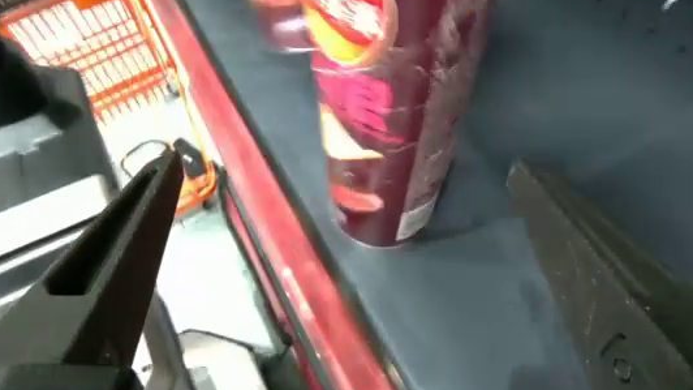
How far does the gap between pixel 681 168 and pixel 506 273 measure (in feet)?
0.420

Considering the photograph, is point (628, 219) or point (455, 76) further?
point (628, 219)

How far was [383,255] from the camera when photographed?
0.248 m

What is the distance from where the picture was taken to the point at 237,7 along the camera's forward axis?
365mm

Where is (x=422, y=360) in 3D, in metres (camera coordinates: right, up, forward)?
(0.038, -0.083, 0.220)

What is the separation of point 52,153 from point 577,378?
0.506 metres

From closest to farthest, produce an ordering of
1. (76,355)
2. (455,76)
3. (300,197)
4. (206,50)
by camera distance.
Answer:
(76,355) < (455,76) < (300,197) < (206,50)

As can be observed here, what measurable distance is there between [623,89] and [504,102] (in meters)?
0.077

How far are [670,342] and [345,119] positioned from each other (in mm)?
119

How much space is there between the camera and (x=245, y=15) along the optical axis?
0.359 metres

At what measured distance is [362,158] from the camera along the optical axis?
0.179m

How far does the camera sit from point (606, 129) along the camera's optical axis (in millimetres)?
280

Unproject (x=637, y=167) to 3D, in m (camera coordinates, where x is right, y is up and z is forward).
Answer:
(0.175, 0.017, 0.265)

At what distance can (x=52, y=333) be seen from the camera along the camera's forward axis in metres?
0.066

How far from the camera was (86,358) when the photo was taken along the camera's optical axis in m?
0.069

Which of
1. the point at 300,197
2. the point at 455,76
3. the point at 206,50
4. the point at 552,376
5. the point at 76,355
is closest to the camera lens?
the point at 76,355

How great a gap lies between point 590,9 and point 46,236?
50.4 centimetres

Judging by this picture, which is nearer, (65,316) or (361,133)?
(65,316)

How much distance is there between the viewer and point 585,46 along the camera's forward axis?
1.020ft

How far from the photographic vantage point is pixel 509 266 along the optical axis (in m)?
0.241

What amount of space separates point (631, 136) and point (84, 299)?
308 mm

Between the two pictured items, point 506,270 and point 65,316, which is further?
point 506,270

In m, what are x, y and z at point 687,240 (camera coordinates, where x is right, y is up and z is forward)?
(0.184, -0.024, 0.242)
